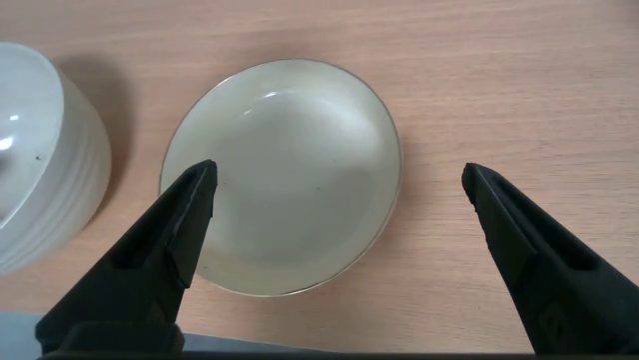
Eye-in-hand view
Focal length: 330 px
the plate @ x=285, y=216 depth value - 19.4 cm
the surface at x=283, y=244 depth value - 18.7 cm
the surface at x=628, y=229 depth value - 15.9 cm
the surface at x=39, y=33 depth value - 31.6 cm
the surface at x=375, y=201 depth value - 18.7 cm
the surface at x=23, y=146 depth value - 25.5 cm
